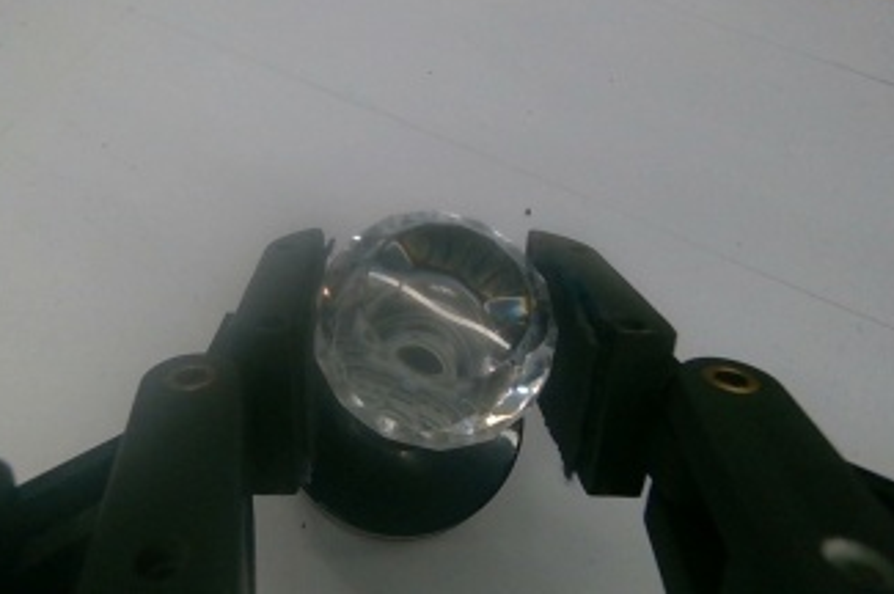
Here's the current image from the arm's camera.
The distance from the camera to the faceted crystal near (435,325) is 8.8cm.
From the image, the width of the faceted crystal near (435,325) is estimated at 3.4cm.
